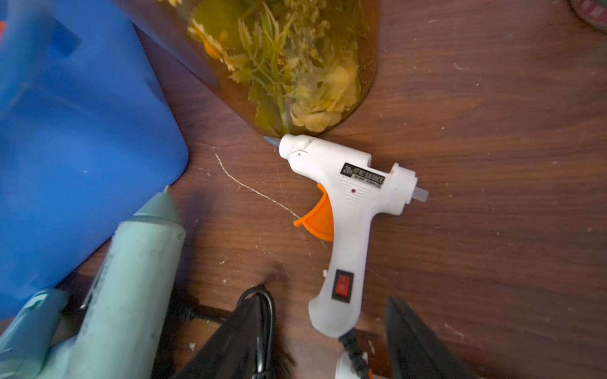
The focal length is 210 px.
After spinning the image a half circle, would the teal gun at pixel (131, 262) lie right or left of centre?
Right
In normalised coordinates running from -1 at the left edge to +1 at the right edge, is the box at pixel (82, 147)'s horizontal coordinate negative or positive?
Negative
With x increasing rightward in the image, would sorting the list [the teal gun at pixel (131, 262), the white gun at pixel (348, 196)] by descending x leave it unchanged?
No
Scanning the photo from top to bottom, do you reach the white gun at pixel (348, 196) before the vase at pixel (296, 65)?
No
